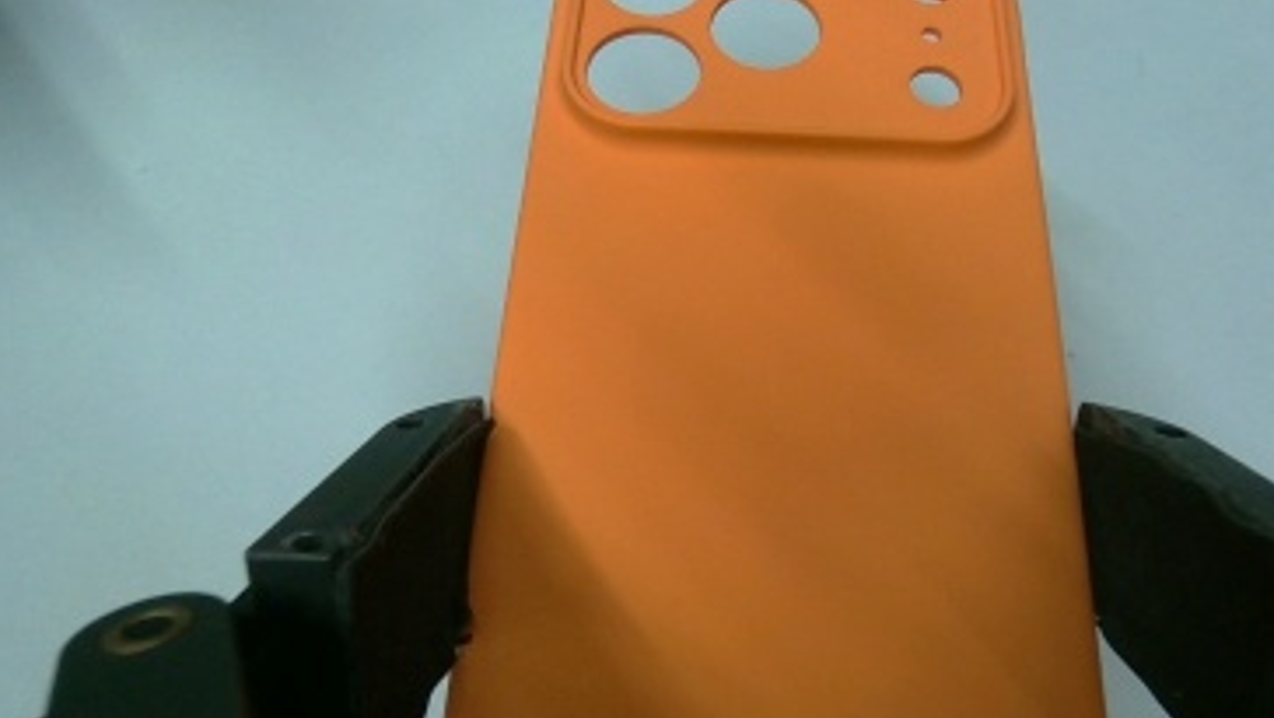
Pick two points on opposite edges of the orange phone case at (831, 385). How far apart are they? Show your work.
True span ≈ 6.5 cm
Opposite edges: (495, 385), (1062, 385)
Span in pixels = 1062 - 495 = 567 px
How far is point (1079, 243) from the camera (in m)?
0.175
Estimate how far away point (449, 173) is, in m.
0.192
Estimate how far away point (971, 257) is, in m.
0.091
